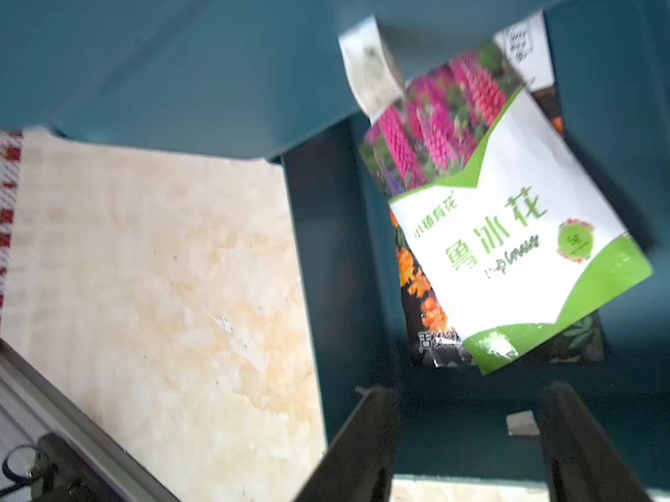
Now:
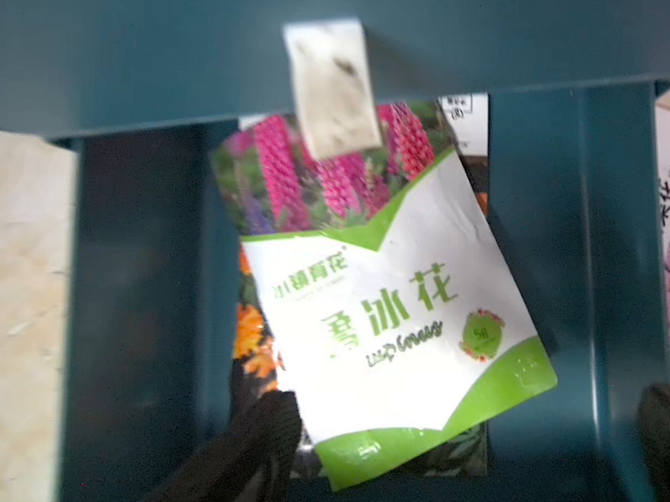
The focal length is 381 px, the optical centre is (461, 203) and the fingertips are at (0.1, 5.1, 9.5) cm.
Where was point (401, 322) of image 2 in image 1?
[505, 241]
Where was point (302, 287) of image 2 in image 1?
[430, 227]
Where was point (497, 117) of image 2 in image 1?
[557, 44]
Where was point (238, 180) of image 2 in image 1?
[377, 161]
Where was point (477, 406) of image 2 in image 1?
[582, 301]
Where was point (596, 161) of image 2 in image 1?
[660, 47]
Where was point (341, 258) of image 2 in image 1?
[452, 200]
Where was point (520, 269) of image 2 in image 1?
[603, 175]
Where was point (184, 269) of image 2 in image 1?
[359, 228]
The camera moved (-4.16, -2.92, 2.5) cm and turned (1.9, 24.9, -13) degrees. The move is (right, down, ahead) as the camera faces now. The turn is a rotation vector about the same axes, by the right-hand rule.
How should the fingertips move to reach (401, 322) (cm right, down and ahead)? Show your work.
Match in image 1: (505, 241)
Lens distortion: small
Without the rotation = (505, 241) rotated by (-1.9, -24.9, 13) degrees = (324, 246)
Shift in x = 324 − 401 = -77 px
Pixels from centre = 324 − 461 = -137 px
Depth = (focal length × move right − pixels from centre × move ahead) ÷ shift = (381 × (-4.16) − (-137) × 2.5) ÷ (-77) = (-1584.96 − (-342.5)) ÷ (-77) = -1242.46 ÷ (-77) = 16.1 cm
Right of the camera ≈ -2.5 cm
Down from the camera ≈ 4.7 cm
Offset = (right, down, depth) − fingertips = (-2.5, 4.7, 16.1) − (0.1, 5.1, 9.5) = (-2.6, -0.4, 6.6) cm
Would the fingertips close on that exact spot? no
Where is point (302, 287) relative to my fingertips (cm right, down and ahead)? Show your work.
Match in image 1: (430, 227)
Lens distortion: small
Without the rotation = (430, 227) rotated by (-1.9, -24.9, 13) degrees = (239, 215)
Shift in y = 215 − 287 = -72 px
Pixels from centre = 215 − 203 = 12 px
Depth = (focal length × move down − pixels from centre × move ahead) ÷ shift = (381 × (-2.92) − 12 × 2.5) ÷ (-72) = (-1112.52 − 30) ÷ (-72) = -1142.52 ÷ (-72) = 15.9 cm
Right of the camera ≈ -6.6 cm
Down from the camera ≈ 3.3 cm
Offset = (right, down, depth) − fingertips = (-6.6, 3.3, 15.9) − (0.1, 5.1, 9.5) = (-6.7, -1.8, 6.4) cm
Would the fingertips close on that exact spot? no
